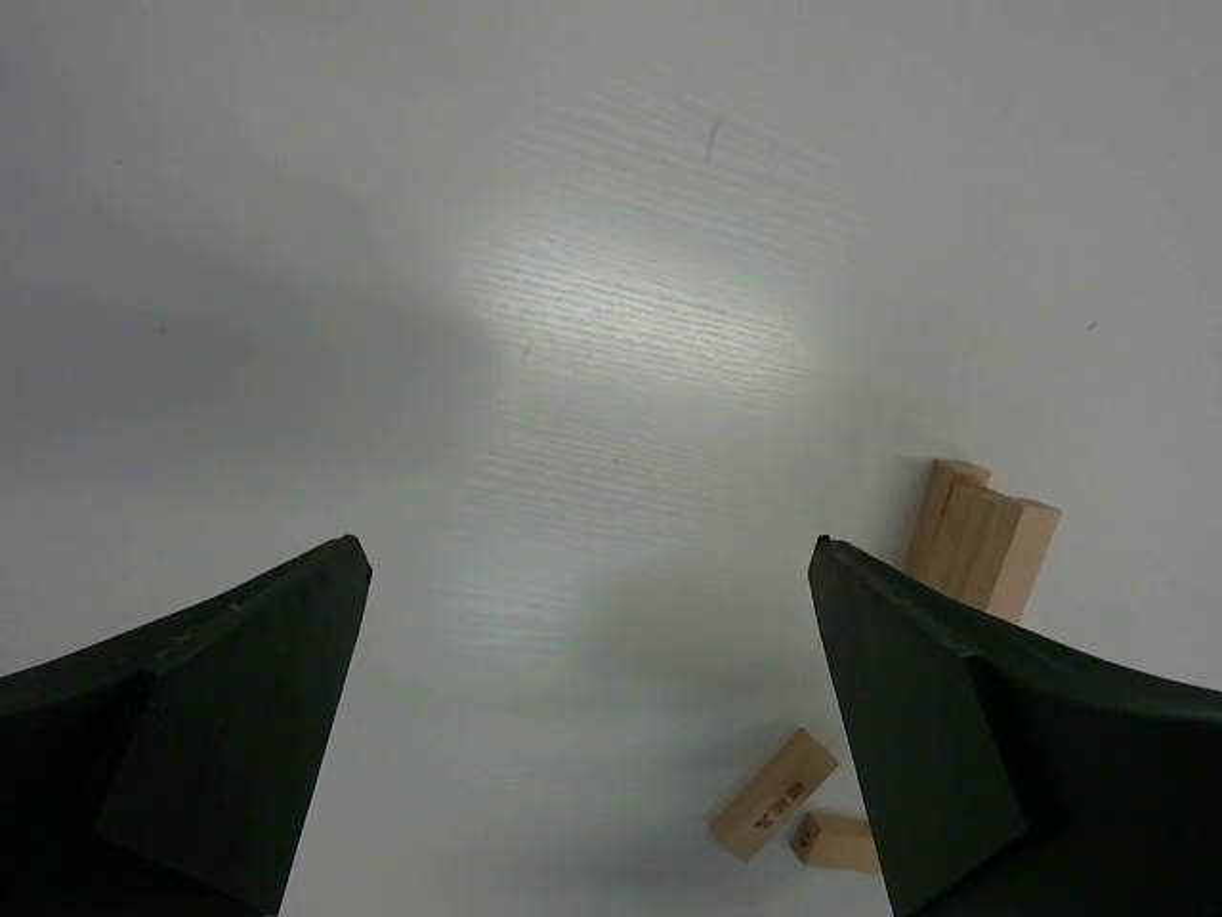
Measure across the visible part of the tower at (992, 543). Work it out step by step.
Actual size ≈ 6.0 cm
Edges: (918, 514), (1040, 563)
Size in the image = sqrt((1040 - 918)^2 + (563 - 514)^2) = 131 px
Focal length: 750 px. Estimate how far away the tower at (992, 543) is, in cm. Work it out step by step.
Distance from the camera = focal length * actual size / size in the image = 750 * 6.0 / 131 = 34.4 cm
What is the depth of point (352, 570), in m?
0.142
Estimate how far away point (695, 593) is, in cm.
35.2
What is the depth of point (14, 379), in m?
0.240
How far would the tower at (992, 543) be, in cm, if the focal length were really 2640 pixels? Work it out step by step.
Distance from the camera = focal length * actual size / size in the image = 2640 * 6.0 / 131 = 120.9 cm
